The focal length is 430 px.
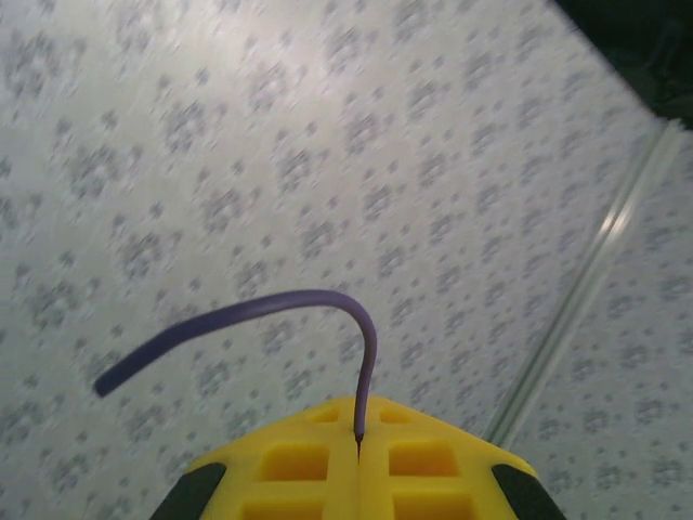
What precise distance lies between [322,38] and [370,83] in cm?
7.1

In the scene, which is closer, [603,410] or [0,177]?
[0,177]

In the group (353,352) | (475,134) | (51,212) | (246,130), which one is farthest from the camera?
(353,352)

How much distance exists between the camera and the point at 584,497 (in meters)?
0.714

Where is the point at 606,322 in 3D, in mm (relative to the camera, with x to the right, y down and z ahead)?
(452, 109, 746)

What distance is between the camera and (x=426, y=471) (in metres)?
0.073

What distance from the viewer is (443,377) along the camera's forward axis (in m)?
0.714

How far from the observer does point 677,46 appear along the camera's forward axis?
2910mm

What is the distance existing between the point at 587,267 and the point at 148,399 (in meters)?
0.732

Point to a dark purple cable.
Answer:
(271, 306)

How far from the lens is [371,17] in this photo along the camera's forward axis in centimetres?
42.9

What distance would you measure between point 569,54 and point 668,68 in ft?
10.608

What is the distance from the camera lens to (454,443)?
7.0cm

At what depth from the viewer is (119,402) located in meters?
0.450

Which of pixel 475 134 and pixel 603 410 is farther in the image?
pixel 603 410

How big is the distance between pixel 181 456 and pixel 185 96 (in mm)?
414

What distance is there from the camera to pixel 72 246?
0.375m

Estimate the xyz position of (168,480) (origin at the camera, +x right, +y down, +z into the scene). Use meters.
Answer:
(-0.226, 0.271, 0.518)
